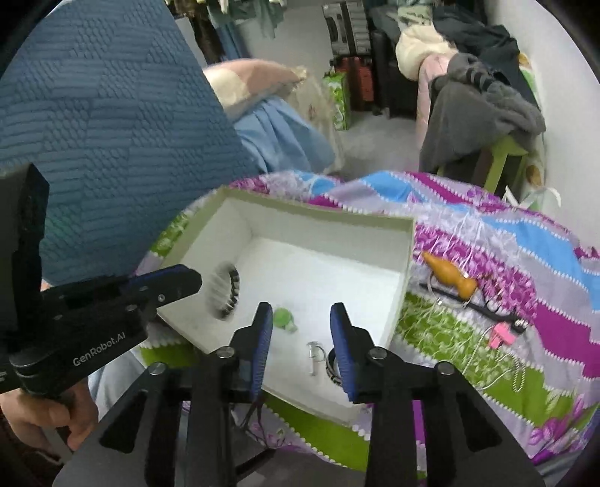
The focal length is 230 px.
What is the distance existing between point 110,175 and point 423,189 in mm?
487

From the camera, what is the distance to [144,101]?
0.630 feet

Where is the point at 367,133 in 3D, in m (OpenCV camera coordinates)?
(0.420, -0.714, 1.237)

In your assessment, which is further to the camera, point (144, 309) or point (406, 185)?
point (406, 185)

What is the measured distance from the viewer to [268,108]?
1.401 ft

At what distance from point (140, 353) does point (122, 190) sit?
0.189 m

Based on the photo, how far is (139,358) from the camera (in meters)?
0.198

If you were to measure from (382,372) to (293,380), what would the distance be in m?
0.205

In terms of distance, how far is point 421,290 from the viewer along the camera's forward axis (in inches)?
10.09

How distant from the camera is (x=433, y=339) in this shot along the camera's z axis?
218mm

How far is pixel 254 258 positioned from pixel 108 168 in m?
0.247

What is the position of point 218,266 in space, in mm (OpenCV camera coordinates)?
(-116, 24, 320)

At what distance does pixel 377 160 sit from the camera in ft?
3.521

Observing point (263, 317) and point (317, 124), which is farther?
point (317, 124)

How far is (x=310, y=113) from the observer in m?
0.621

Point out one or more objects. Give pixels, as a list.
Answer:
- cloth (525, 244)
- dark ring band (332, 365)
- black coil hair tie (227, 296)
- pink clip (501, 333)
- white open box (407, 262)

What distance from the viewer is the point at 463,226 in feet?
0.884

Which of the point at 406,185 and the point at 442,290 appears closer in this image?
the point at 442,290
